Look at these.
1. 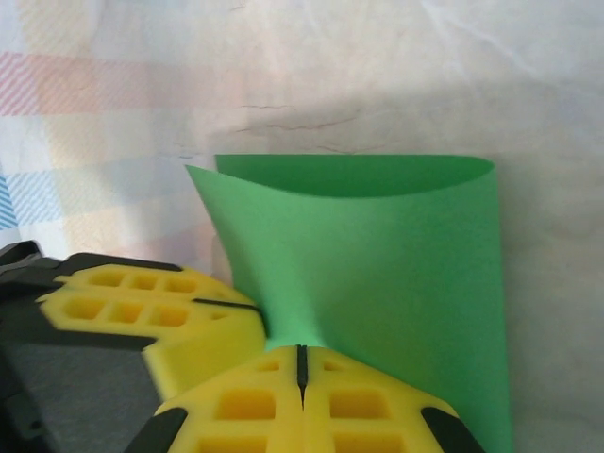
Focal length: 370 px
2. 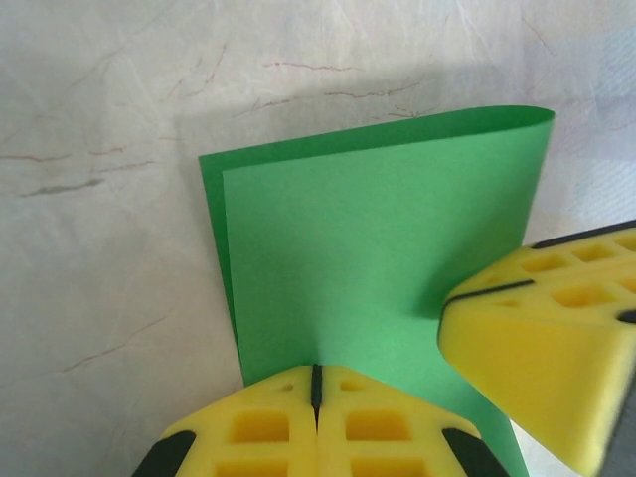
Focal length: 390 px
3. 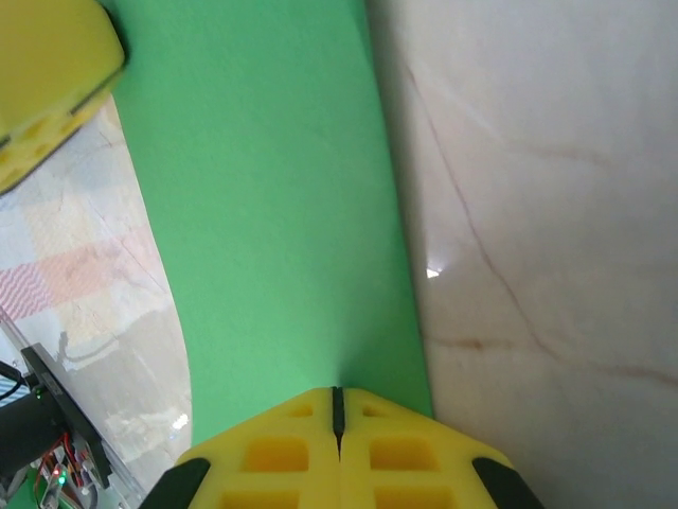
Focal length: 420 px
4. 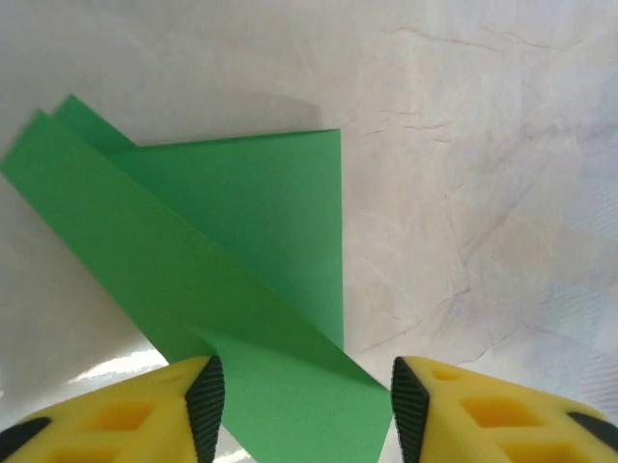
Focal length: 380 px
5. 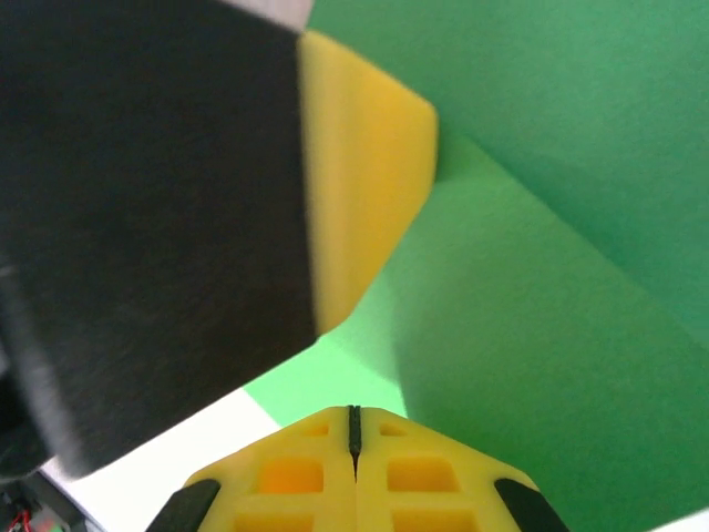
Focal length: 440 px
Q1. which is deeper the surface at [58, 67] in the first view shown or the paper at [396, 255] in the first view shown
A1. The surface at [58, 67] in the first view shown.

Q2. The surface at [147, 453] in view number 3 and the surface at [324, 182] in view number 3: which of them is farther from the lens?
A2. The surface at [147, 453] in view number 3.

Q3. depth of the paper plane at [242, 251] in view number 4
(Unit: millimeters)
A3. 104 millimeters.

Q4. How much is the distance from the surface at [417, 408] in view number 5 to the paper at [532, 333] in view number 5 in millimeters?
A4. 35 millimeters.

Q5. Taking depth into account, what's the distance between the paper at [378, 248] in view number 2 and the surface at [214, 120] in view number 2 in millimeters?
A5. 47 millimeters.

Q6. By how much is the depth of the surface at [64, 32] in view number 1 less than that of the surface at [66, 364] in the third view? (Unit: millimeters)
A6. 151 millimeters.

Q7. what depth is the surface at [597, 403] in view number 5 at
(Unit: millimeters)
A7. 80 millimeters.

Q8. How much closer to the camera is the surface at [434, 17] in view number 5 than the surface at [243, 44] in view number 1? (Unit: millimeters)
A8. 28 millimeters.

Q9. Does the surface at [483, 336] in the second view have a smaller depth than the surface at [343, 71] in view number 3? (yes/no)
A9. No.

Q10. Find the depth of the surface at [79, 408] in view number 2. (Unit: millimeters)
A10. 63 millimeters.

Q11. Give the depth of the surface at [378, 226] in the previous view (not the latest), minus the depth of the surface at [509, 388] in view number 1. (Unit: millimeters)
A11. 72 millimeters.

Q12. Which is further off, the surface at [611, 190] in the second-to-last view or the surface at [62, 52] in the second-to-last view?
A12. The surface at [611, 190] in the second-to-last view.

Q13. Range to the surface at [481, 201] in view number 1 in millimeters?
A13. 61 millimeters.

